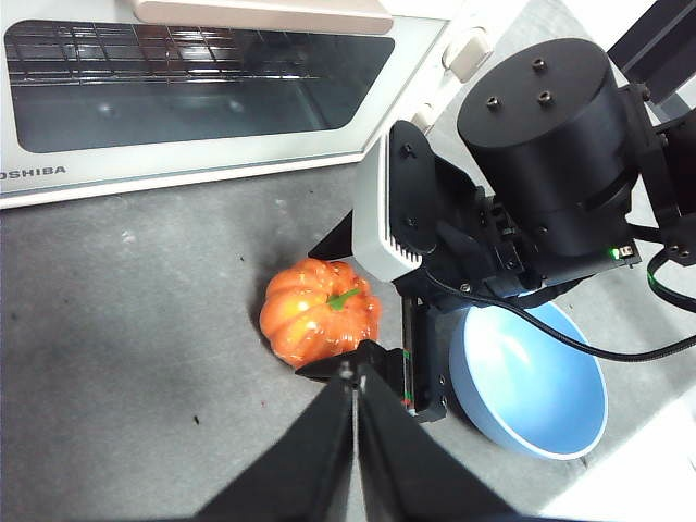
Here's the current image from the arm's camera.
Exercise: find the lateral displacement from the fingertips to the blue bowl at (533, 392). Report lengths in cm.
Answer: right: 15.0
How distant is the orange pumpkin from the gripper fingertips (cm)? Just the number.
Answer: 20.5
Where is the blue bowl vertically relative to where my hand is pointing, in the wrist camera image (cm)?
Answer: down: 18.2
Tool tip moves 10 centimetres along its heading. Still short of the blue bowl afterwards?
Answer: Yes.
